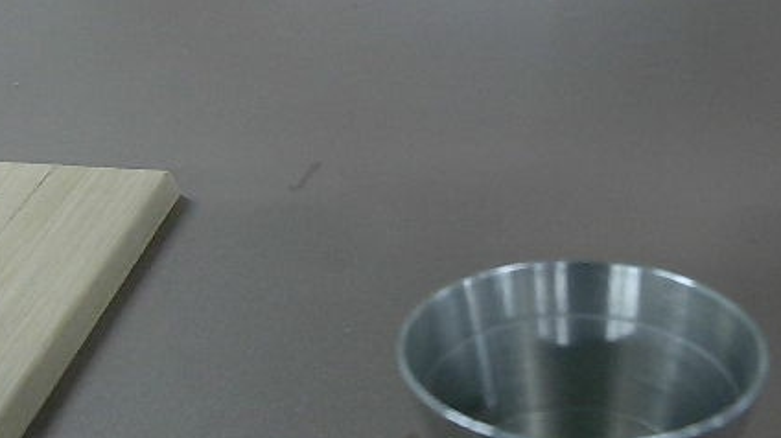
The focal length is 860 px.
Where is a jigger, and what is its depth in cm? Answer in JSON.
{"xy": [584, 389], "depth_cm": 13.8}
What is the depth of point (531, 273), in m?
0.134
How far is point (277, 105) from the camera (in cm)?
47.8
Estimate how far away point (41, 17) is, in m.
0.584
